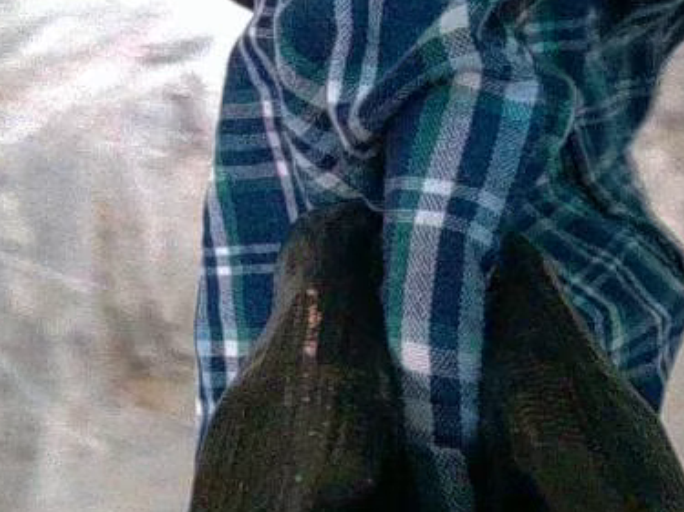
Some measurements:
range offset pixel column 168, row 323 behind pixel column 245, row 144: 99.4 cm.
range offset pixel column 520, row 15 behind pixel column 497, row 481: 3.4 cm.
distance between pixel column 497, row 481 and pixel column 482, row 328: 1.4 cm.
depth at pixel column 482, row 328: 6.9 cm.
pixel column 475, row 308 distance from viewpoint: 6.8 cm.
